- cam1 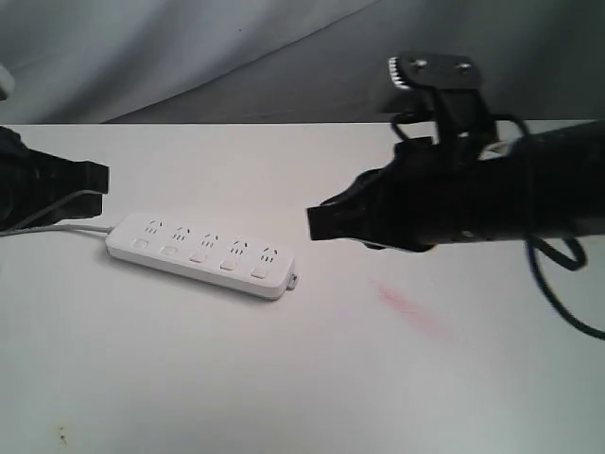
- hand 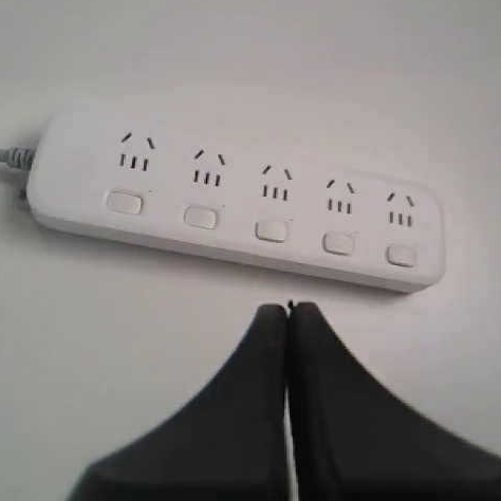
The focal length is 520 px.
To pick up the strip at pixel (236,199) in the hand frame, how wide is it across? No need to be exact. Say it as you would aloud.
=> seven centimetres
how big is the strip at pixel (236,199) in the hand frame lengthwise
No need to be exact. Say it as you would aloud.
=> twenty-four centimetres
